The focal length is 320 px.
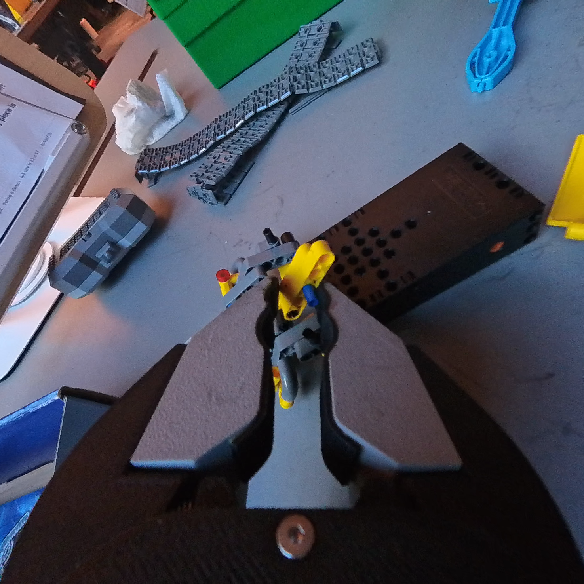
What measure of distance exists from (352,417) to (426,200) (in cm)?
12.3

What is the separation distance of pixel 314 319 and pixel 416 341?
0.052 m

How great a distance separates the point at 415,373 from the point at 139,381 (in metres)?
0.072

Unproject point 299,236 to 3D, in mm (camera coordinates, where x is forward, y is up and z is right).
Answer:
(221, 36, 5)

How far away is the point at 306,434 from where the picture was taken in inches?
6.05

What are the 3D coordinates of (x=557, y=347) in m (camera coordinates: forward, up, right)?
(0.125, -0.023, 0.108)

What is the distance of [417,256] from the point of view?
0.144 metres

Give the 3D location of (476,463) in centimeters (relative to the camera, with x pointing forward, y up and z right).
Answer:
(6.1, -3.5, 3.7)

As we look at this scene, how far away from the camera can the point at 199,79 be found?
1.417ft

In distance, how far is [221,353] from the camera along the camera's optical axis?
91 mm

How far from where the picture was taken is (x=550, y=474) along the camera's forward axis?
108 mm

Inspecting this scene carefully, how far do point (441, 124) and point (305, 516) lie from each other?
23.4 cm

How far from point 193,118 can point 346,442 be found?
414mm

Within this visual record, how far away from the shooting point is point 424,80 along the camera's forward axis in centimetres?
23.7

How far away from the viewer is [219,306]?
0.737 ft

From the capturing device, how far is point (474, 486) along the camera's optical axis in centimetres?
5.7

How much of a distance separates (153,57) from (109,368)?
0.559m

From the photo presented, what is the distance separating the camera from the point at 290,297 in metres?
0.141

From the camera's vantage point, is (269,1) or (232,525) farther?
(269,1)
